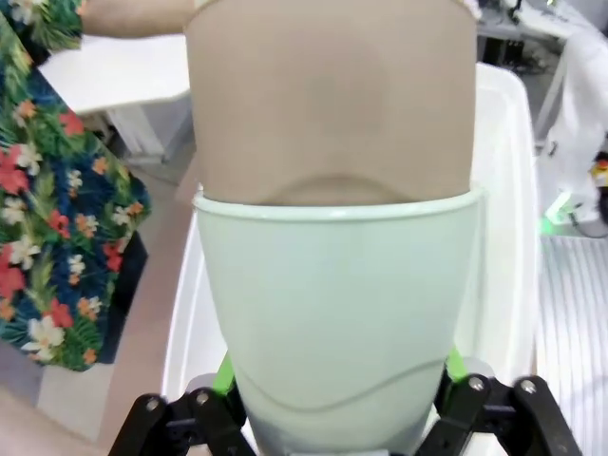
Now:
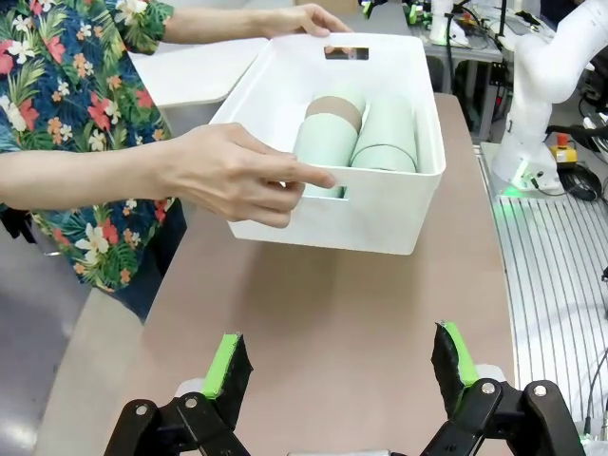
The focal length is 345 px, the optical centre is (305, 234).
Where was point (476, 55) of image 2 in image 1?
[490, 31]
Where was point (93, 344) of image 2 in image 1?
hidden
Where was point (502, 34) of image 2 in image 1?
[518, 8]
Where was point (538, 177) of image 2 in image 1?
[575, 209]
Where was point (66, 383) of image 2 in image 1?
[51, 398]
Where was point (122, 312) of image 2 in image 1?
hidden
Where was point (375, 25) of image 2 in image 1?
out of view
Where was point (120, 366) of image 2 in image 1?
[102, 381]
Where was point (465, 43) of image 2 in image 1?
[478, 16]
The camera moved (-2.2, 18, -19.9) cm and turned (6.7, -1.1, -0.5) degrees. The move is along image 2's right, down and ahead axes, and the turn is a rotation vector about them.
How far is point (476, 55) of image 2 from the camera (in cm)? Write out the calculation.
Same point in image 1: (490, 31)
Lens distortion: too large to triangulate
Depth ≈ 161.8 cm
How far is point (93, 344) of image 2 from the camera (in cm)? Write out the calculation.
Same point in image 1: hidden, so can't triangulate
Depth ≈ 152.4 cm
